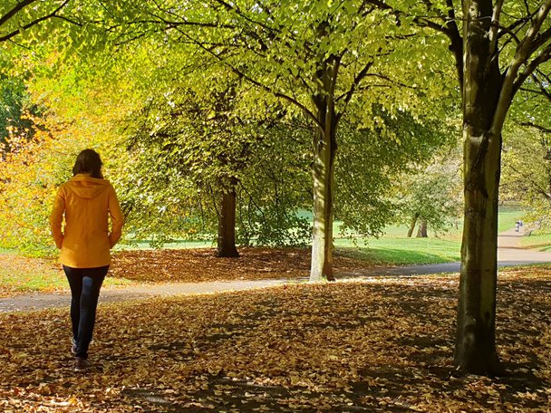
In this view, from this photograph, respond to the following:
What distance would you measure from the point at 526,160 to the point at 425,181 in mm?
6393

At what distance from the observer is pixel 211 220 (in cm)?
2109

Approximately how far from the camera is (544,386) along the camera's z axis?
5775 mm

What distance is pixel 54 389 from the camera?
4.71m

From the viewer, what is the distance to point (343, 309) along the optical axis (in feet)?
30.1

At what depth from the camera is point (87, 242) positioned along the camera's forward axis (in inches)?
210

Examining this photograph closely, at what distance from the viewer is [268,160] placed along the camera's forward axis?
733 inches

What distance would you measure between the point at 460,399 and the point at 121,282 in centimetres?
1310

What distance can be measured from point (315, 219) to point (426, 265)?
1201 cm

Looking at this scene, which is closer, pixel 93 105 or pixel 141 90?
pixel 141 90

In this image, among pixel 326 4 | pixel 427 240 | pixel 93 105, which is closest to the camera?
pixel 326 4

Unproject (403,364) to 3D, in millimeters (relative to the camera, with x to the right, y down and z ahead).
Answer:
(1433, 1769, 6178)

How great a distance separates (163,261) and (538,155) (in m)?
26.3

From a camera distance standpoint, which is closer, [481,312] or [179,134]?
[481,312]

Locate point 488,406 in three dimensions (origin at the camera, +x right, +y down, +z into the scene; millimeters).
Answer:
(1927, 1805, 4996)

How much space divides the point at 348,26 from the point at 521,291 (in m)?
6.80

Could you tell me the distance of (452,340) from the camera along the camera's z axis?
7.35 m

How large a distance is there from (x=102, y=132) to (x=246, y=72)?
236 inches

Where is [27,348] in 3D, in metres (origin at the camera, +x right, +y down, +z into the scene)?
(-2.85, 1.63, 6.30)

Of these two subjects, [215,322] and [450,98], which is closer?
[215,322]

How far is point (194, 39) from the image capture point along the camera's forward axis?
488 inches

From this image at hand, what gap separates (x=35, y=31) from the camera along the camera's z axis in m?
9.21

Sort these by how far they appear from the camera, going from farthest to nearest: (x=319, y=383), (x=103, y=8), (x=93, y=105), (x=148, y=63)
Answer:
(x=93, y=105) → (x=148, y=63) → (x=103, y=8) → (x=319, y=383)
